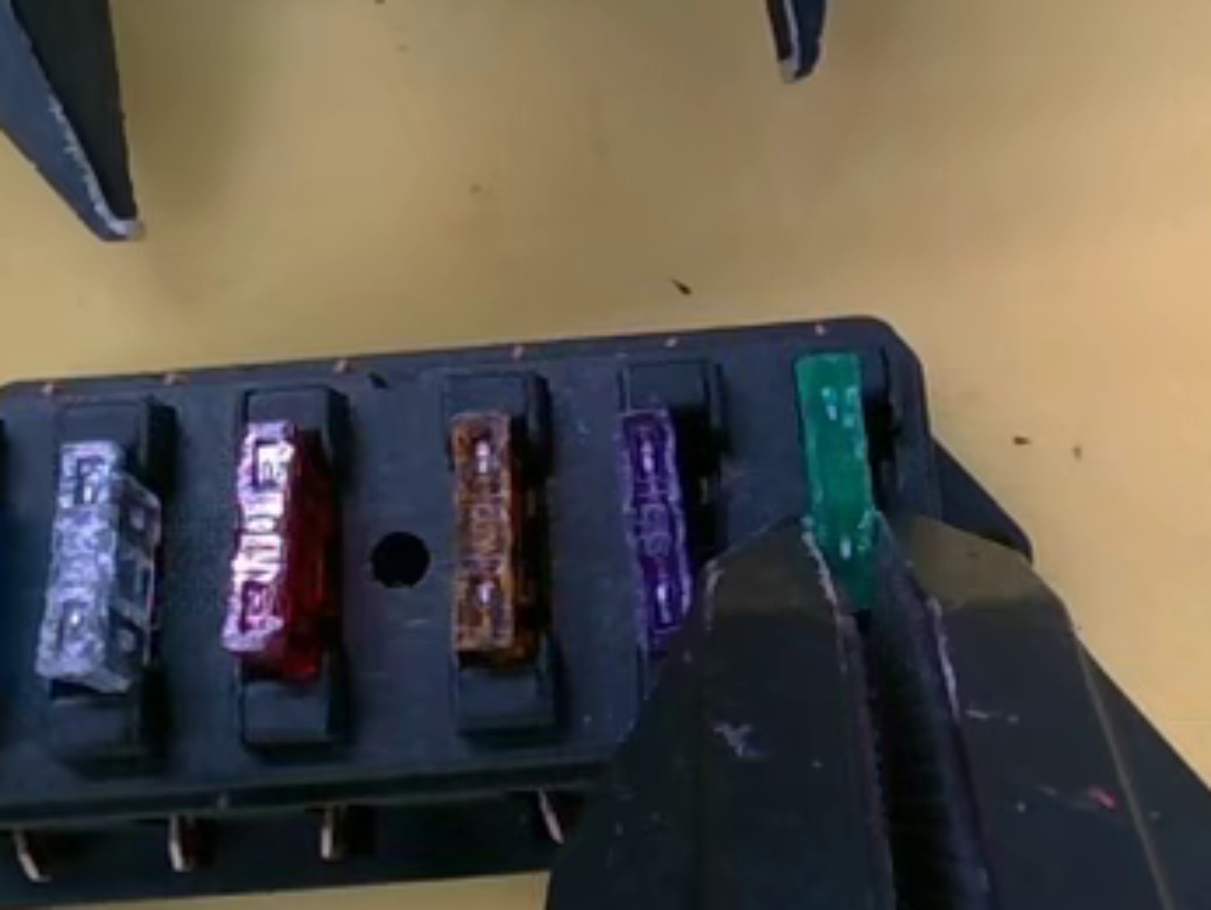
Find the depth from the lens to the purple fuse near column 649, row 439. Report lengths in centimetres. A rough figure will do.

11 centimetres.

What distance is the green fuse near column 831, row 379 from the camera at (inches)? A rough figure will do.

4 inches.

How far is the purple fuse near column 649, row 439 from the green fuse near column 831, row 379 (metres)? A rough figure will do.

0.02 metres.

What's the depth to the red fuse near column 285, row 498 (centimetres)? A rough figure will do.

11 centimetres.

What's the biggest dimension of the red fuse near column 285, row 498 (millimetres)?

20 millimetres.

